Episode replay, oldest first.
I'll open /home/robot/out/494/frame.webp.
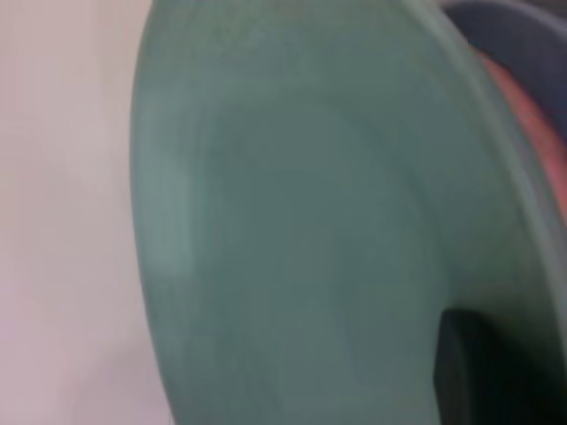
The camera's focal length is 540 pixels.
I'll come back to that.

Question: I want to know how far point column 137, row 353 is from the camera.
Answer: Roughly 35.8 centimeters from the viewpoint.

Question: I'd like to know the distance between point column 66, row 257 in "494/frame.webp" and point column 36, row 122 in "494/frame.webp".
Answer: Around 8.4 centimeters, point to point.

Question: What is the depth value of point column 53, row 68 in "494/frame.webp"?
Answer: The camera is 32.6 centimeters from point column 53, row 68 in "494/frame.webp".

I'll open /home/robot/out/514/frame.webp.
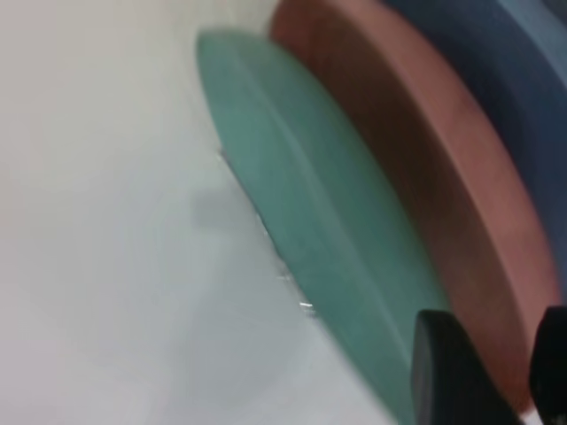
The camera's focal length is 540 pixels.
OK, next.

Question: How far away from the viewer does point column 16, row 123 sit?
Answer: Maybe 31.7 centimeters.

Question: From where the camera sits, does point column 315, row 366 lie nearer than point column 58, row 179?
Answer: no

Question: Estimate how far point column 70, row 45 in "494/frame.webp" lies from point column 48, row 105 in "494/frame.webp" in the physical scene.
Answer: That's roughly 3.9 centimeters.

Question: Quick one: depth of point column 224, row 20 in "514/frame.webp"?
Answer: Maybe 32.4 centimeters.

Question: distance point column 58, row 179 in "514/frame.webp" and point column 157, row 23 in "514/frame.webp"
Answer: That's roughly 11.0 centimeters.

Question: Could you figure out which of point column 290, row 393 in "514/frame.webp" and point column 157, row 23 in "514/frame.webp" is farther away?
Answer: Point column 290, row 393 in "514/frame.webp", by depth.

